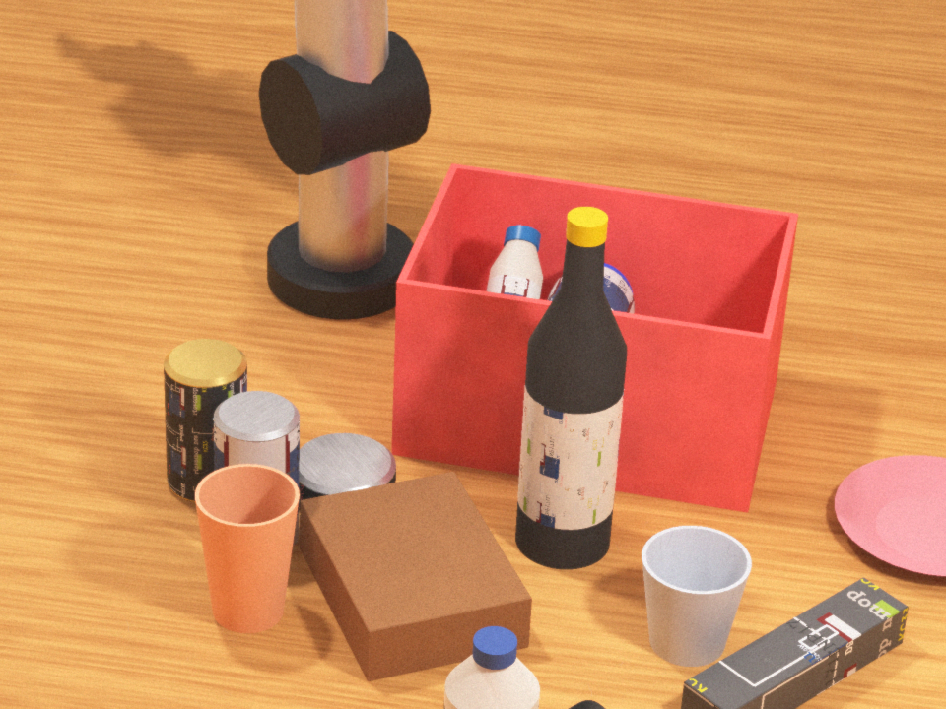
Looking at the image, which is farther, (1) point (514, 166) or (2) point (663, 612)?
(1) point (514, 166)

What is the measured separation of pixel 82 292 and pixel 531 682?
0.755 metres

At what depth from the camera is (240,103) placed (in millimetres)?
2656

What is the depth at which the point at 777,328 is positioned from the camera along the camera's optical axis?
2.111m

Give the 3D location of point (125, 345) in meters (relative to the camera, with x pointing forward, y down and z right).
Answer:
(2.276, -0.008, -0.306)

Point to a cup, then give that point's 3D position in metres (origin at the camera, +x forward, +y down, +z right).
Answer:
[247, 543], at (1.897, 0.139, -0.165)

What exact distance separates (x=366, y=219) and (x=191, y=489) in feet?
1.140

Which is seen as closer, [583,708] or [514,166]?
[583,708]

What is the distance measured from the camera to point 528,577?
6.653 feet

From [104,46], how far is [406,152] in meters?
0.384

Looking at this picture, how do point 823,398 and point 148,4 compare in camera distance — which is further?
point 148,4

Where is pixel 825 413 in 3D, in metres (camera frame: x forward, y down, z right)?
(2.234, 0.051, 0.305)

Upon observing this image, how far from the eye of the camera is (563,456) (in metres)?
1.977

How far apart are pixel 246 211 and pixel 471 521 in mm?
584

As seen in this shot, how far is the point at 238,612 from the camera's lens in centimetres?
194.4

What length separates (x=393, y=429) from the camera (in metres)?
2.142

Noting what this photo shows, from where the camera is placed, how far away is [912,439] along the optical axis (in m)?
2.207

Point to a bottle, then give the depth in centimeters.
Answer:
(573,411), 195.3 centimeters

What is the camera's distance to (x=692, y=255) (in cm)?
221.7
